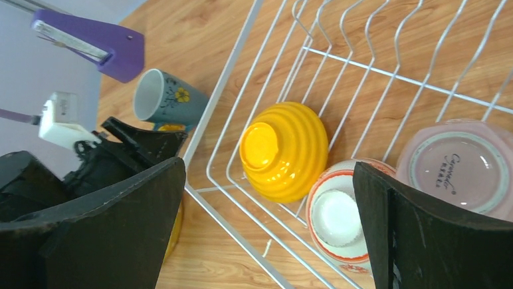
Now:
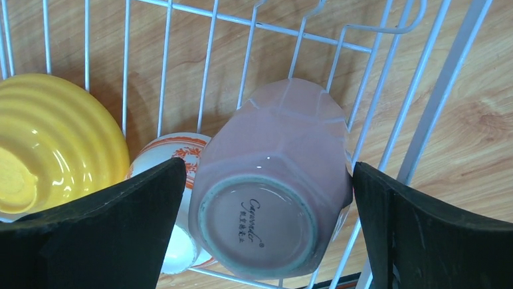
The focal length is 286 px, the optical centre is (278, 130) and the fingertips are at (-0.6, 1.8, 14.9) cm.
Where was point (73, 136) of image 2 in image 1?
[304, 136]
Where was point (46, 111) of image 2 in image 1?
[297, 119]
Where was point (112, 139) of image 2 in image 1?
[322, 151]
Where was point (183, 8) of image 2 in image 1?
[401, 78]
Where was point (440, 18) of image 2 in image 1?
out of view
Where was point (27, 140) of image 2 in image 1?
[282, 129]
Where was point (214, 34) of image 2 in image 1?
[418, 100]
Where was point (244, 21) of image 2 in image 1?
[444, 91]
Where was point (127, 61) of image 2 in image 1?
[347, 109]
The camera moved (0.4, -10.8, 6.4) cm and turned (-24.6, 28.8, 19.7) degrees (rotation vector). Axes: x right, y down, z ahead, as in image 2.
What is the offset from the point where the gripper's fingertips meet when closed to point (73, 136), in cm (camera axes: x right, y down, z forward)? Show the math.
Match in image 1: (304, 136)
Lens distortion: small
With the camera's turn undone = (304, 136) rotated by (24.6, -28.8, -19.7) degrees = (125, 18)
Parallax in y = 18 - 136 = -118 px
Pixels from centre = 18 - 130 = -112 px
Depth = (focal length * move down - pixels from centre * move ahead) / parallax = (286 * (-10.8) - (-112) * 6.4) / (-118) = (-3088.8 - (-716.8)) / (-118) = -2372 / (-118) = 20.1 cm
Right of the camera: about -14.6 cm
Down from the camera: about 0.4 cm
Offset = (right, down, depth) - fingertips = (-14.6, 0.4, 20.1) - (-0.6, 1.8, 14.9) = (-14.0, -1.4, 5.2) cm
Between the fingers? no
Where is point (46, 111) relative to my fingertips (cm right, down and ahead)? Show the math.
Match in image 1: (297, 119)
Lens distortion: small
With the camera's turn undone = (297, 119) rotated by (24.6, -28.8, -19.7) degrees = (106, -2)
Parallax in y = -2 - 111 = -113 px
Pixels from centre = -2 - 130 = -132 px
Depth = (focal length * move down - pixels from centre * move ahead) / parallax = (286 * (-10.8) - (-132) * 6.4) / (-113) = (-3088.8 - (-844.8)) / (-113) = -2244 / (-113) = 19.9 cm
Right of the camera: about -16.4 cm
Down from the camera: about -1.4 cm
Offset = (right, down, depth) - fingertips = (-16.4, -1.4, 19.9) - (-0.6, 1.8, 14.9) = (-15.8, -3.2, 5.0) cm
Between the fingers? no
